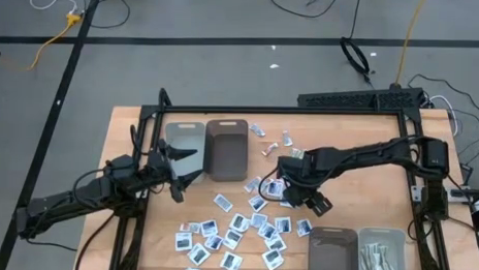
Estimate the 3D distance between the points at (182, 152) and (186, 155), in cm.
2.4
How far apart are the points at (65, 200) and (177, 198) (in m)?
0.285
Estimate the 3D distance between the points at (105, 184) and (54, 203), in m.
0.133
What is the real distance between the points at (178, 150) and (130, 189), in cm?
16.0
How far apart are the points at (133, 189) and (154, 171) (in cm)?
9.7
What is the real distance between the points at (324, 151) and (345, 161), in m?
0.062
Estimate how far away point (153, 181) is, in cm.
87.4
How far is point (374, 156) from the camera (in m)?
0.729
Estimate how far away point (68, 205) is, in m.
0.845
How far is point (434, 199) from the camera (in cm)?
88.3
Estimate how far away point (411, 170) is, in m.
0.715
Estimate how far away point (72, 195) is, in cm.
84.8
